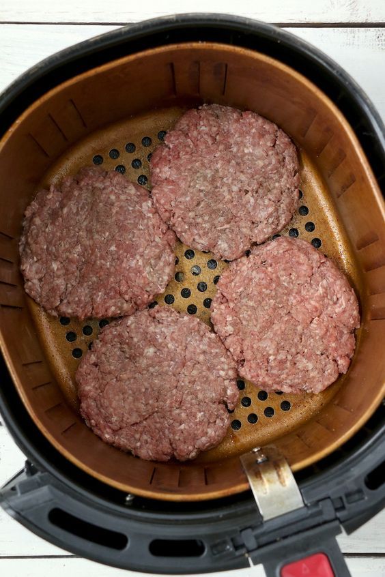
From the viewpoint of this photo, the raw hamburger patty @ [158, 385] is 0.519 m away.
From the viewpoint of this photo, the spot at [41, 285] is 0.519 m away.
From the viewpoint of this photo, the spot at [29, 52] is 0.540 m away.
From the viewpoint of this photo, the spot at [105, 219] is 0.523 m away.
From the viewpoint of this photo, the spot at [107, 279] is 0.521 m away.
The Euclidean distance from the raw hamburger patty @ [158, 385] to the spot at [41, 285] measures 0.099 m.
